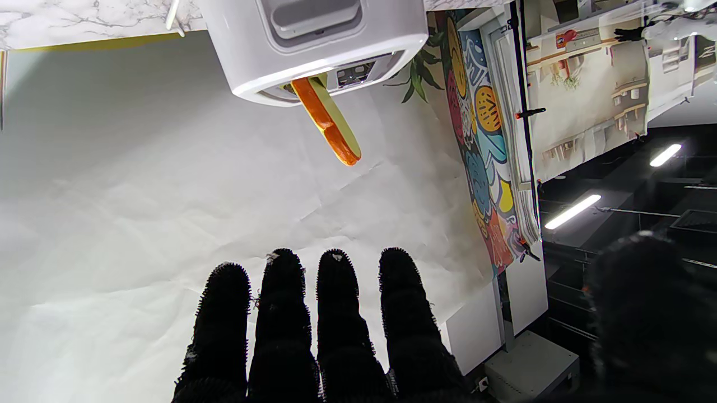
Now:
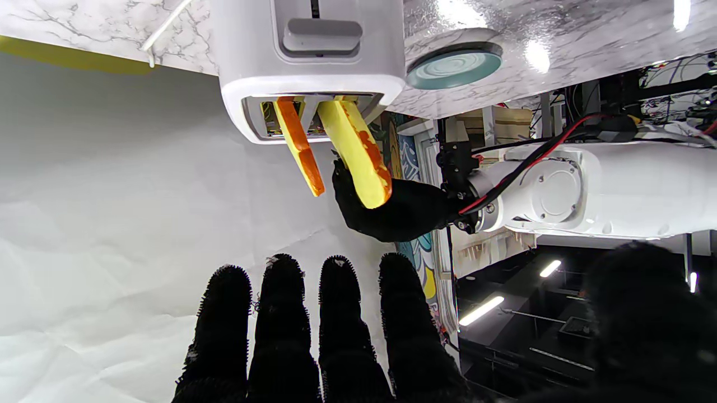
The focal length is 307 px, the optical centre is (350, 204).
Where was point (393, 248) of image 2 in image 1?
[461, 166]
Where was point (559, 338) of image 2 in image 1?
[669, 234]
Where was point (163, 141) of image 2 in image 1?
[217, 104]
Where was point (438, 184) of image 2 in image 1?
[513, 82]
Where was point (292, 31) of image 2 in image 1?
[279, 24]
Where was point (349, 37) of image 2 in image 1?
[346, 8]
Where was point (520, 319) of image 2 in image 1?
[620, 216]
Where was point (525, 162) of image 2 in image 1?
moved
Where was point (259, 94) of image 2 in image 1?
[270, 85]
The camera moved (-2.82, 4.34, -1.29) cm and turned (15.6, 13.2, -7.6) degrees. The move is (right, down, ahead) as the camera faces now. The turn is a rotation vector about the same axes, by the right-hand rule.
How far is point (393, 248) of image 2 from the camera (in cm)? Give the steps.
Same point in image 1: (461, 166)
Lens distortion: small
Without the rotation = (461, 166) rotated by (-15.6, -13.2, 7.6) degrees = (385, 260)
Parallax in y = 260 - 248 = 12 px
Pixels from centre = 260 - 204 = 56 px
Depth = (focal length · move down - pixels from centre · move ahead) / parallax = (307 · 4.34 - 56 · (-1.29)) / 12 = (1332.38 - (-72.24)) / 12 = 1404.62 / 12 = 117.1 cm
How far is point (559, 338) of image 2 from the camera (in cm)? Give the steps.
Same point in image 1: (669, 234)
Lens distortion: small
Without the rotation = (669, 234) rotated by (-15.6, -13.2, 7.6) degrees = (555, 343)
Parallax in y = 343 - 338 = 5 px, too small to triangulate
Estimated depth ≈ 355.9 cm
